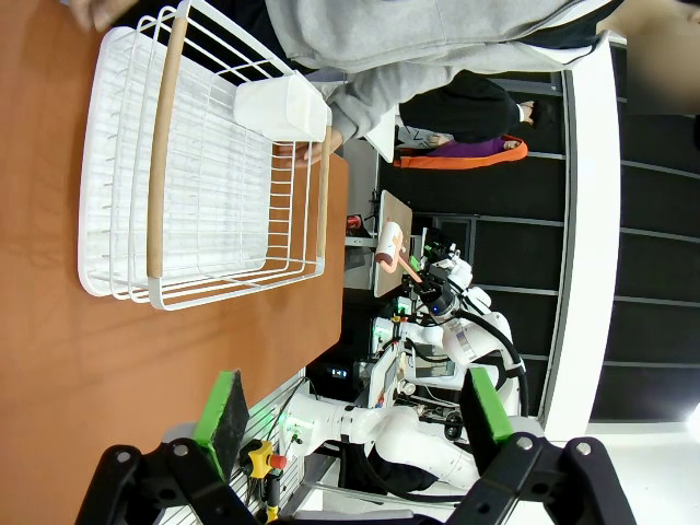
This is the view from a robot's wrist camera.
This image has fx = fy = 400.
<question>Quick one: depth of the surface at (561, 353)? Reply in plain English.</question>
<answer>Approximately 3.19 metres.</answer>
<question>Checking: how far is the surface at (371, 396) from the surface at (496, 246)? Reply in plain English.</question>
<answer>My estimate is 1.97 metres.</answer>
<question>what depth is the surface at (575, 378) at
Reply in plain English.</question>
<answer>3.15 metres.</answer>
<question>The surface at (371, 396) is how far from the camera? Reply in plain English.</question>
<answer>I'd say 2.27 metres.</answer>
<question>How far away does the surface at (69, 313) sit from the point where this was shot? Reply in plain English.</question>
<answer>0.35 metres from the camera.</answer>
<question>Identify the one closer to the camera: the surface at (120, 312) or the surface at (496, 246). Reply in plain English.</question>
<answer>It's the surface at (120, 312).</answer>
